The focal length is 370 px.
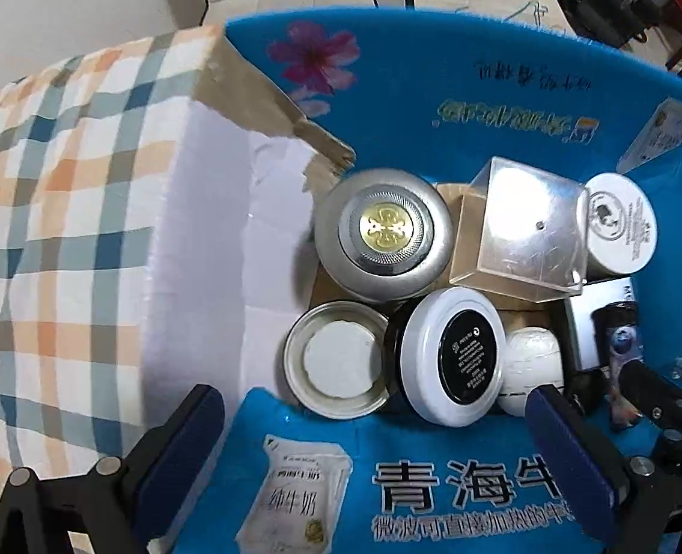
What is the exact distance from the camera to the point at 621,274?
180mm

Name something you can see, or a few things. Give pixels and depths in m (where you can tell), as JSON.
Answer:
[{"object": "white round tin", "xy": [620, 223], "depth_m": 0.180}, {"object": "open lid", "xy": [337, 360], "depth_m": 0.193}, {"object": "silver round tin", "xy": [384, 234], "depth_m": 0.172}, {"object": "clear plastic cube", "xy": [527, 231]}, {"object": "blue cardboard box", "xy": [491, 69], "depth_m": 0.160}, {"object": "black-topped white jar", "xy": [452, 354], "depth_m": 0.169}]

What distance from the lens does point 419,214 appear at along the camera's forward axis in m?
0.176

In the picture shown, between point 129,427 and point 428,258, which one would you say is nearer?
point 428,258

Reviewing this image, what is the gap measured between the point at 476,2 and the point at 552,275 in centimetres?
79.5

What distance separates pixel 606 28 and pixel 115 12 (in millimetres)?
1682

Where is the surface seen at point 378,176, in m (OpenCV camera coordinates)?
(0.018, -0.050, 0.180)

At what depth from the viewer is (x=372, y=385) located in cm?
19.0

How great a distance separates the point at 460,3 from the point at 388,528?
2.969 ft

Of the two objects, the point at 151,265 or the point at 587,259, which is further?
the point at 587,259

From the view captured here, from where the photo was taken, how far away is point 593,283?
0.186 meters

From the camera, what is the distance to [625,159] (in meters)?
0.190

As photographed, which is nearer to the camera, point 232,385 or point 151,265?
point 151,265

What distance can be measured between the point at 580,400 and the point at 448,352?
10.1 cm

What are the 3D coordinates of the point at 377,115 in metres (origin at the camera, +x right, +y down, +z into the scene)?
(0.020, -0.092, 0.196)

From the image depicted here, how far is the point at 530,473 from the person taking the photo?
0.512 ft

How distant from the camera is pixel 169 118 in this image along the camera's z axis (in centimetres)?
26.3

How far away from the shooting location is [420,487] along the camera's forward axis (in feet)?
0.516
